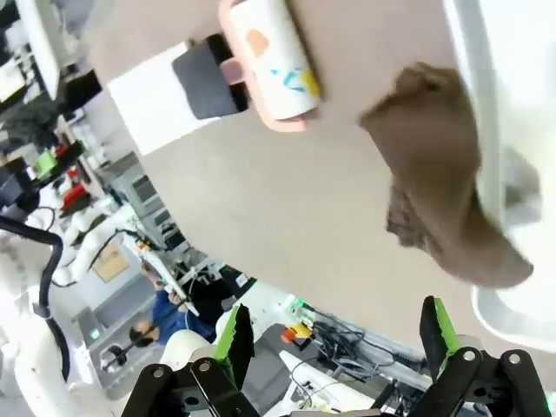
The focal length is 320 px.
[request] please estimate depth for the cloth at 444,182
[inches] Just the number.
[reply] 6.8
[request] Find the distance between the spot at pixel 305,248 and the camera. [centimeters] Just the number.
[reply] 43.3
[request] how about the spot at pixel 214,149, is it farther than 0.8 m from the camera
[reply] no
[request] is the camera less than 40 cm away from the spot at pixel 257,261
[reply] no
